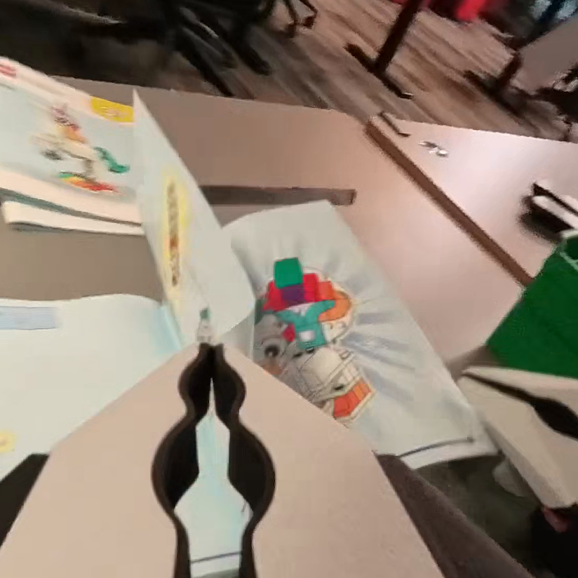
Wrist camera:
- Compute the depth of the open pale-blue instruction booklet located at (14, 388) in camera coordinates.
- Close to 0.252 m.
- distance the open pale-blue instruction booklet located at (14, 388) and pixel (217, 49)
- It comes to 2.796 m.
- Pixel (152, 278) — depth?
- I'd say 0.362 m.
- Quick one: pixel (541, 386) or pixel (562, 180), which is farther out from the camera?
- That would be pixel (562, 180).
- I need to know: is pixel (217, 49) nearer the camera than pixel (124, 260) is?
- No
- Find the distance between pixel (43, 3) and the camera.
- Roughly 2.226 m from the viewpoint.
- For this image, determine the depth of pixel (546, 349).
- Depth: 0.435 m.
